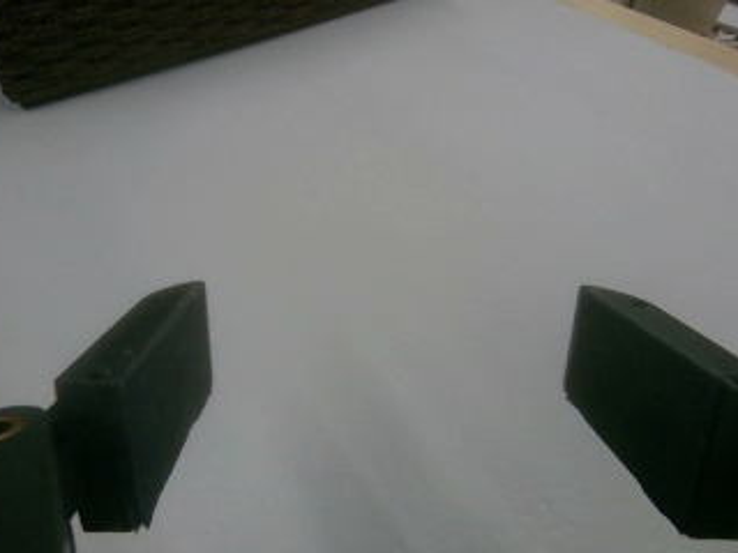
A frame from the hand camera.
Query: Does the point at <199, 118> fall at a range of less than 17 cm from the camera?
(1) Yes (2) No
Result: 2
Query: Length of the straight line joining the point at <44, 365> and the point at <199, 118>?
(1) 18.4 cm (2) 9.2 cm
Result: 1
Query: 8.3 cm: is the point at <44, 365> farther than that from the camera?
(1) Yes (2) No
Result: 1
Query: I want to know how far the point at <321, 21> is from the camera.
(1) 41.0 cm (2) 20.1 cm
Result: 1
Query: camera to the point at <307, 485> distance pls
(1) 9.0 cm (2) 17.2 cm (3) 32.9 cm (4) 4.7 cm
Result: 2
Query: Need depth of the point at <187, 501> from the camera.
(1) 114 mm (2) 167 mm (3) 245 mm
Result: 2
